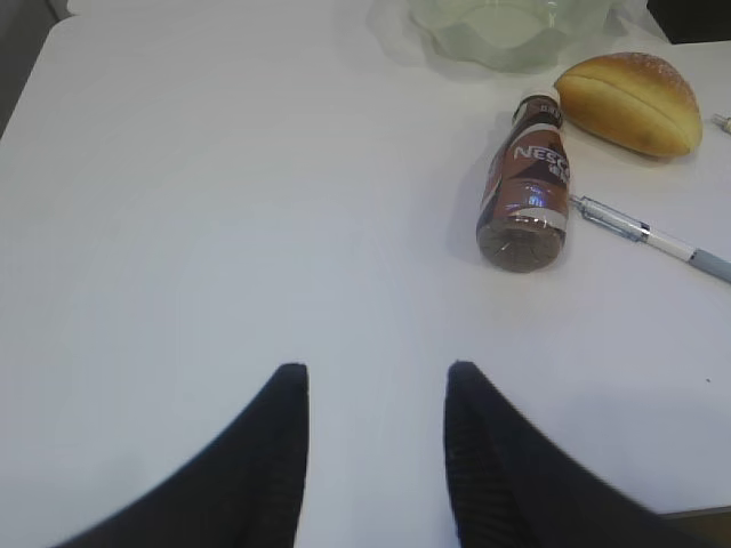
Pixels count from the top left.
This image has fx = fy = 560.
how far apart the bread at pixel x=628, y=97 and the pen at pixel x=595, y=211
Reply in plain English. Best guess: 0.092 metres.
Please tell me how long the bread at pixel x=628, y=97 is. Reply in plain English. 0.108 metres.
